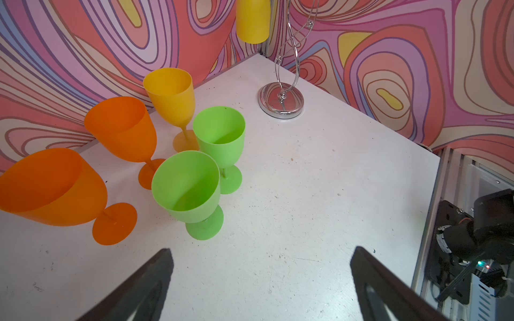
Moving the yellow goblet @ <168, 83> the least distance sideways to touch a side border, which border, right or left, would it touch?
Left
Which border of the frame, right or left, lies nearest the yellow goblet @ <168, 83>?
Left
